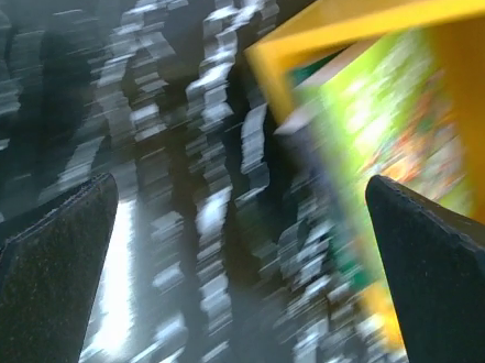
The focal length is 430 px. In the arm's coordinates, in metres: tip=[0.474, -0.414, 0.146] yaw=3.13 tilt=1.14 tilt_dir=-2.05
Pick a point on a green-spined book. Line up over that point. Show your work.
Green-spined book: at (377, 100)
Where the gripper would land: (87, 179)
Gap right in the image ≈ 0.167 m
Gap up in the image ≈ 0.056 m
Image right, in the arm's axes = (cos(yaw), sin(yaw)) = (cos(3.13), sin(3.13)) = (-1.000, 0.012)
Image up, in the arm's axes = (-sin(yaw), cos(yaw)) = (-0.012, -1.000)
Move = gap right × image right + gap up × image up = 0.167 × (-1.000, 0.012) + 0.056 × (-0.012, -1.000) = (-0.168, -0.054) m
Target = tip + move = (0.474, -0.414) + (-0.168, -0.054) = (0.306, -0.468) m
Distance to move = √((-0.168)² + (-0.054)²) = 0.176 m
Already lined up (within 0.02 m)? 0.176 ≥ 0.02, so no
